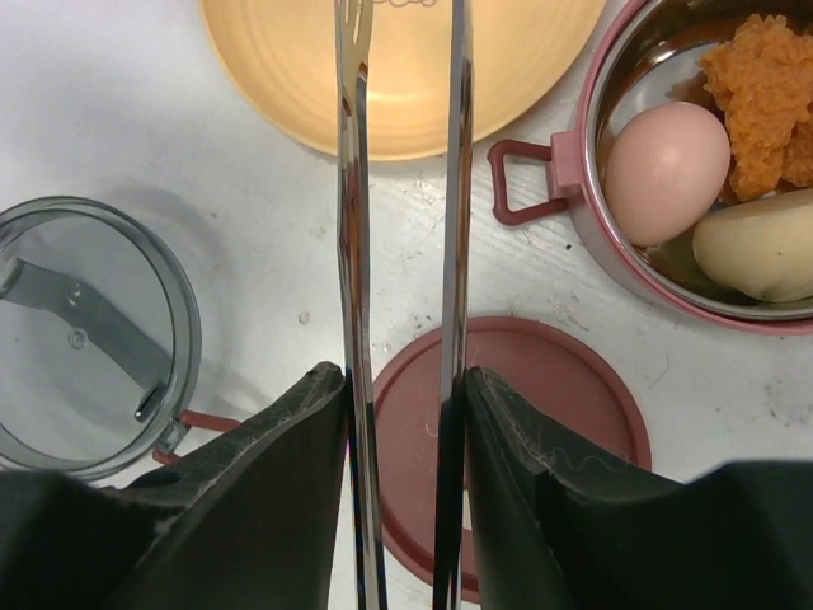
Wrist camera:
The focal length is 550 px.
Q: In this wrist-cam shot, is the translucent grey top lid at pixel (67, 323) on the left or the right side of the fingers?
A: The translucent grey top lid at pixel (67, 323)? left.
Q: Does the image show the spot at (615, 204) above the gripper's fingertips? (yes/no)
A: Yes.
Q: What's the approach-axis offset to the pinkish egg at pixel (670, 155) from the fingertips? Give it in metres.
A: The pinkish egg at pixel (670, 155) is 0.101 metres ahead.
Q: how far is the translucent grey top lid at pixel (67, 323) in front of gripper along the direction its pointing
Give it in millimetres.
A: Roughly 114 millimetres ahead of the tips.
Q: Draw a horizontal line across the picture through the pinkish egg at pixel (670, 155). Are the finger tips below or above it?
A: In the picture, the finger tips are below the pinkish egg at pixel (670, 155).
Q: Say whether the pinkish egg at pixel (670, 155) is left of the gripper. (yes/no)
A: no
